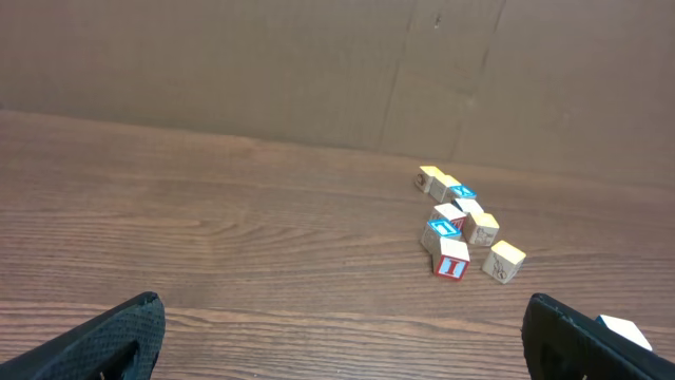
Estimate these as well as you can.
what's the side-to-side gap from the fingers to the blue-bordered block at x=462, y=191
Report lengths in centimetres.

17.5 to the right

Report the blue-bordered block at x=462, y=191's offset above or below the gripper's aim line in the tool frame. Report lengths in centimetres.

14.1 down

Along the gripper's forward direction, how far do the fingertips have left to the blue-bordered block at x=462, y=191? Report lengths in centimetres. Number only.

36.3

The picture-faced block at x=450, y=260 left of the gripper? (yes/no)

No.

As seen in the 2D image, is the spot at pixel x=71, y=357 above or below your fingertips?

Below.

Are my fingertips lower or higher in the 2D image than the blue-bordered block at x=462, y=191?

Lower.

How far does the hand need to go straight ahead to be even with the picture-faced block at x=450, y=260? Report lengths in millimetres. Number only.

217

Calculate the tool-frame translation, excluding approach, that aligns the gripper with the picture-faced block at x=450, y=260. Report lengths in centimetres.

11.7 to the right / 14.9 down

